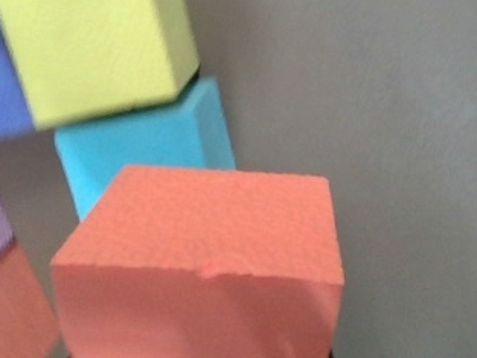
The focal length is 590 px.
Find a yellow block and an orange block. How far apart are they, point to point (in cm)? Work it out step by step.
Yellow block: pixel (93, 15), depth: about 21.9 cm
Orange block: pixel (198, 281), depth: about 11.4 cm
Difference in the image plane: about 9.0 cm
Depth difference = 21.9 - 11.4 = 10.5 cm
Total distance = sqrt(difference in the image plane^2 + depth difference^2) = sqrt(9.0^2 + 10.5^2) = 13.8 cm
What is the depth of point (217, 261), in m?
0.117
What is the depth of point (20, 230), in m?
0.324
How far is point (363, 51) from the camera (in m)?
0.276
